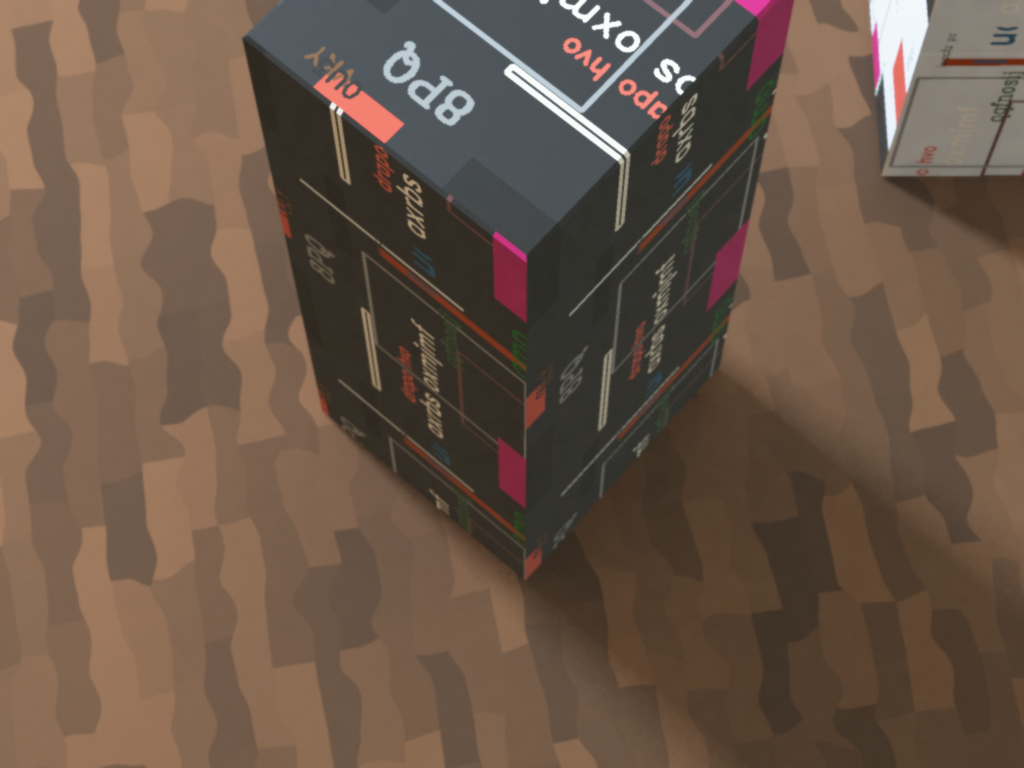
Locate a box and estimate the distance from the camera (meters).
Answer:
(514, 230), 0.414 meters

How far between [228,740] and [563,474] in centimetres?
10.7

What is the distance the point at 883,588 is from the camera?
58.6cm

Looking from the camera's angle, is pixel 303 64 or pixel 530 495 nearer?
pixel 303 64

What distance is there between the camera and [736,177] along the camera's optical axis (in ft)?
1.617

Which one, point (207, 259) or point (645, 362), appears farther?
point (207, 259)

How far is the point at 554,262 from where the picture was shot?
0.426 m

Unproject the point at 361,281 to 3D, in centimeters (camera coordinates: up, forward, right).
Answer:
(2.1, 49.2, -3.1)

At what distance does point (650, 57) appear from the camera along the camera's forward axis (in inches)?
16.82

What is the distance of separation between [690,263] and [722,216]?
13 mm

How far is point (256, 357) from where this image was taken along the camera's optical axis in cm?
60.9

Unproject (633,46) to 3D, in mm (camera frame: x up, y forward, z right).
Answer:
(61, 428, 22)

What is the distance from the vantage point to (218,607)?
58.4 centimetres

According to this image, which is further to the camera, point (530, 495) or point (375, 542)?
point (375, 542)

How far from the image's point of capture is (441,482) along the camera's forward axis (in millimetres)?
571

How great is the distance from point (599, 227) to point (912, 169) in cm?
21.1

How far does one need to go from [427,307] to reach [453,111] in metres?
0.061

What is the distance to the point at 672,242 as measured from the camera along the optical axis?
1.592ft
